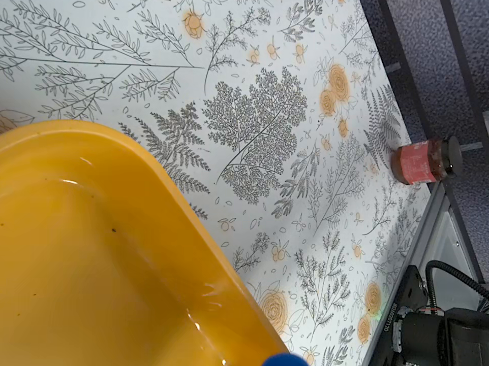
- Tell me if the red jar would slide into a 1 inch opening without touching the sides. Write 1 for yes and 0 for no.
- 0
- So how far is the yellow tray at (x=46, y=246) from the black lid at (x=452, y=146) (inches)?
- Around 18 inches.
- Can you see whether the red jar or the yellow tray is farther from the camera?
- My answer is the red jar.
